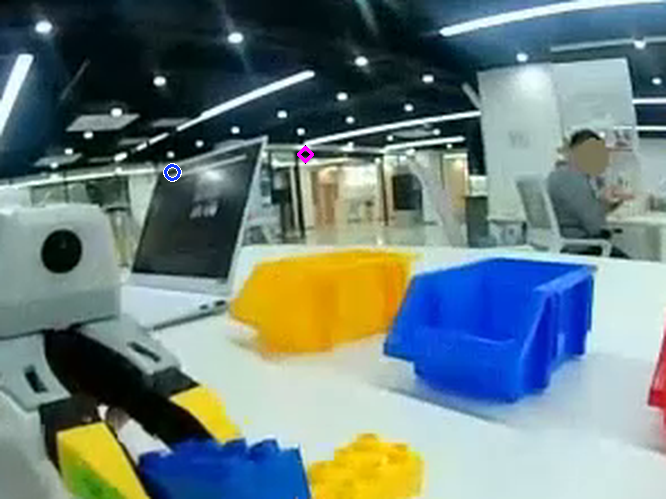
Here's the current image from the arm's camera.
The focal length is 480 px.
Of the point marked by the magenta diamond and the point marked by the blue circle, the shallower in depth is the point marked by the blue circle.
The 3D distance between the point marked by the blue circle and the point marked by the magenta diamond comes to 424 cm.
